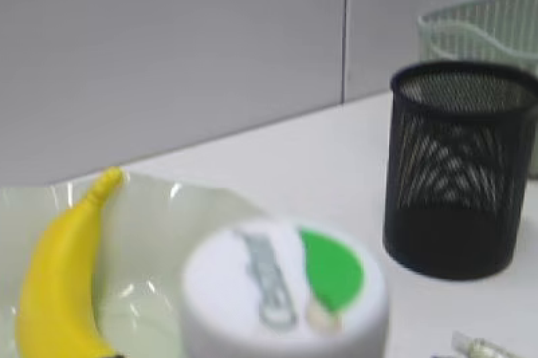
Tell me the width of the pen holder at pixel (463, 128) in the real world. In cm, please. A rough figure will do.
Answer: Around 7cm.
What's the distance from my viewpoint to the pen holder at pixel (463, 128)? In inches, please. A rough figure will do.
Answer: Around 13in.
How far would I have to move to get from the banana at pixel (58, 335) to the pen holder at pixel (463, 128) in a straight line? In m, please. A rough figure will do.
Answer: Around 0.22m.
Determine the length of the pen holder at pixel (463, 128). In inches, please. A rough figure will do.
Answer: Around 5in.
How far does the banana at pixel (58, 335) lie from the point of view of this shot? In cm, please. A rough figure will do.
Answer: Around 28cm.
